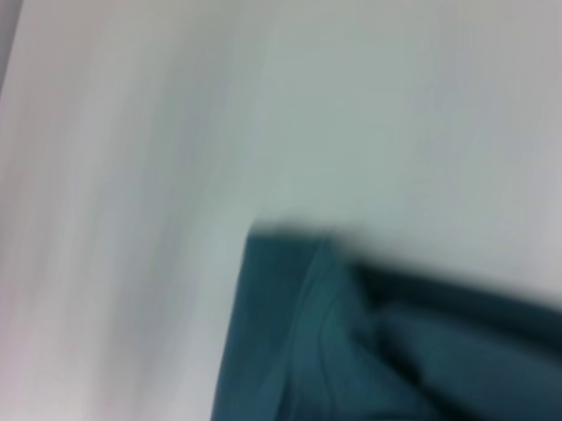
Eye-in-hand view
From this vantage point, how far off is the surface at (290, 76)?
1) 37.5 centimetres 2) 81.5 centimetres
1
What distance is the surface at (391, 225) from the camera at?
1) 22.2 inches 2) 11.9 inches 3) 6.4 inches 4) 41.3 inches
2
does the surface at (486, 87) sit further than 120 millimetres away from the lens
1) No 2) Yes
2
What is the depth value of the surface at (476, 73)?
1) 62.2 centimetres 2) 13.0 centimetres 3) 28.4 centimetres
3
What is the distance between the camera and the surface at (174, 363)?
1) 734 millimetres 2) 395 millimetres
2
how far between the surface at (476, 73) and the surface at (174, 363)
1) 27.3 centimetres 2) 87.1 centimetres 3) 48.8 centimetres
1
